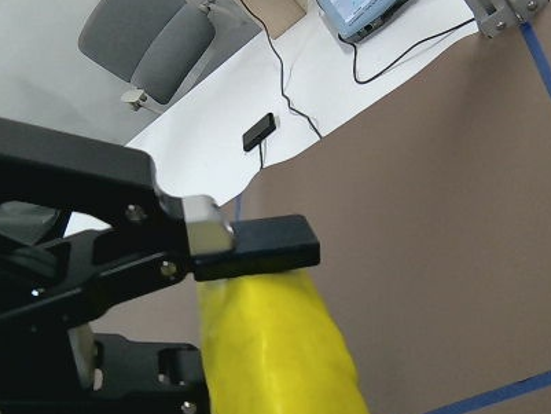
Q1. Which of the spot at <264, 328> and the spot at <540, 354> is the camera farther from?
A1. The spot at <540, 354>

Q2. I'm trying to tell which is farther from the camera, the spot at <470, 216> or the spot at <352, 241>.
A2. The spot at <352, 241>

Q3. Based on this photo, what's the distance between the spot at <480, 175> and the spot at <503, 224>? Use cm. Don't use digits.
A3. Seven centimetres

Q4. What's the depth of the spot at <480, 175> in this frame? Use cm. Don't use digits.
A4. Fifty-seven centimetres

Q5. Say the depth of the spot at <503, 224>. Use cm. Don't use digits.
A5. Fifty-two centimetres

Q6. Estimate depth: the spot at <525, 249>. Use cm. Don't use digits.
A6. Forty-nine centimetres

